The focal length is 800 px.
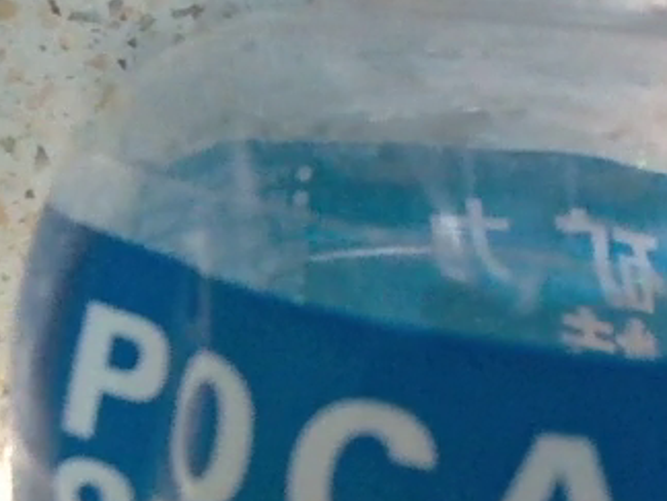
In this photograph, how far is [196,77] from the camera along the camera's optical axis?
0.325 ft

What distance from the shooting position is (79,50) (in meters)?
0.099

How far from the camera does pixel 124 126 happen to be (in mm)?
100

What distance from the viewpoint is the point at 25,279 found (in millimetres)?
103

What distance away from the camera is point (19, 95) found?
10.0 cm

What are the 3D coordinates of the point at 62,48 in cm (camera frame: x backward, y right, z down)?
(-9.9, -3.2, -2.4)

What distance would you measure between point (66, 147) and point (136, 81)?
1.2 centimetres

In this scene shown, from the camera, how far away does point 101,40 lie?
0.326ft

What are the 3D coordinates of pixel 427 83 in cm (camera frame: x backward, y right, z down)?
(-9.6, 1.1, -2.0)

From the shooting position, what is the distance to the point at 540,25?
0.333ft

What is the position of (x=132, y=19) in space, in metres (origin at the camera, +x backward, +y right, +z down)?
(-0.099, -0.024, -0.028)

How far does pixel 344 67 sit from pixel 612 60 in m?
0.035

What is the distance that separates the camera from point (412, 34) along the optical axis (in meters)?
0.100

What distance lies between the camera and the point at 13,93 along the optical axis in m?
0.100

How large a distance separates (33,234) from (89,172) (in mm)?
12

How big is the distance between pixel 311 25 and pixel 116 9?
23mm
